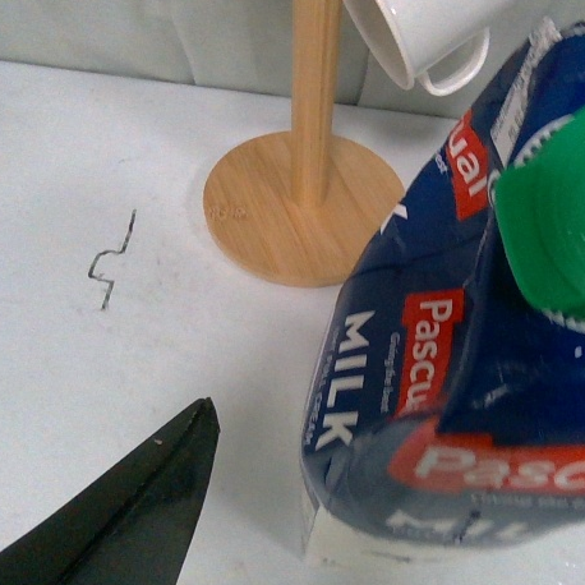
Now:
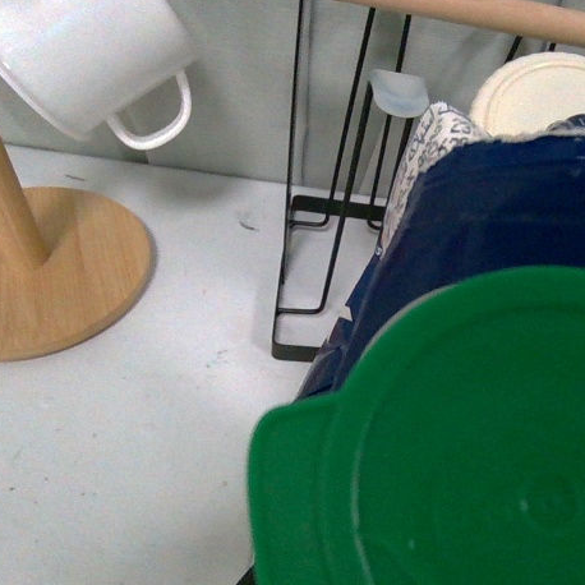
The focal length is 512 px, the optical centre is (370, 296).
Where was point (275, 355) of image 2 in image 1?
hidden
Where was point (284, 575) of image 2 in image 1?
on the gripper
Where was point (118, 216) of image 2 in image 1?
[364, 155]
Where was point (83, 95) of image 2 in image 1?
[435, 47]
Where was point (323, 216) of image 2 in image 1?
hidden
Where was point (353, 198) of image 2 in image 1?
hidden
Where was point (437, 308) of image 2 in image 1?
moved
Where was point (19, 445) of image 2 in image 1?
hidden
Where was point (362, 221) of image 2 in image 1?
hidden
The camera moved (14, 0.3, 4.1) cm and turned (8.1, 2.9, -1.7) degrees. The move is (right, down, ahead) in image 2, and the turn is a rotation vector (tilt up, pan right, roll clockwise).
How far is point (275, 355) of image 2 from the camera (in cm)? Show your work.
Match in image 1: hidden, so can't triangulate
Depth ≈ 28.9 cm
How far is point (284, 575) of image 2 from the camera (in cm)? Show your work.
Match in image 1: it moves with the camera, so can't triangulate
Depth ≈ 5.1 cm
